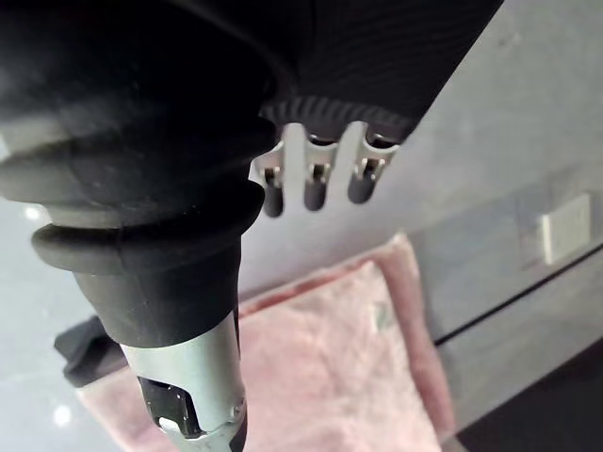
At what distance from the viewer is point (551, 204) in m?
0.375

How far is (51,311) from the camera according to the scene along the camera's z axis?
23.1 centimetres

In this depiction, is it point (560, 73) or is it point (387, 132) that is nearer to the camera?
point (387, 132)

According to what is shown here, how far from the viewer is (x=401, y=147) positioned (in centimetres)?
28.8

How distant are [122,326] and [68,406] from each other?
291 mm

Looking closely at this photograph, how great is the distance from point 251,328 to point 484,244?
302mm

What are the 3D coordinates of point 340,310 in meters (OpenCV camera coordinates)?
(0.050, 0.081, 0.311)

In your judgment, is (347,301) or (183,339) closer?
(183,339)

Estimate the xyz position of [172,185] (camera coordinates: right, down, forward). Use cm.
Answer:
(-2.1, -0.9, 4.9)

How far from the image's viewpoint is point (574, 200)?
386mm

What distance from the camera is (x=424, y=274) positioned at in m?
0.338

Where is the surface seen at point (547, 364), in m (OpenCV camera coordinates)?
(0.415, 0.212, 0.460)

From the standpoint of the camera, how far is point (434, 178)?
31.0cm

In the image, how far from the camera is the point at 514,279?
0.388 meters

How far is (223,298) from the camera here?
67 millimetres

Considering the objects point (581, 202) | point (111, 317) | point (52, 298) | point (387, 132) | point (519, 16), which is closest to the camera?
point (111, 317)

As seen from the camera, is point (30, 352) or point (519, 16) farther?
point (519, 16)

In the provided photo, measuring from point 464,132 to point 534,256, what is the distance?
0.218 metres

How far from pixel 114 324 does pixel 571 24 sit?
1.674ft

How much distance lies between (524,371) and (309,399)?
1.215 ft

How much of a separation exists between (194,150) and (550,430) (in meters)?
0.608

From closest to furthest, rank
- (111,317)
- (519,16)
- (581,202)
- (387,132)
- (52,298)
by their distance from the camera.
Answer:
1. (111,317)
2. (387,132)
3. (52,298)
4. (519,16)
5. (581,202)

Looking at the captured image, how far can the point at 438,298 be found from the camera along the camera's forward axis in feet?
1.162
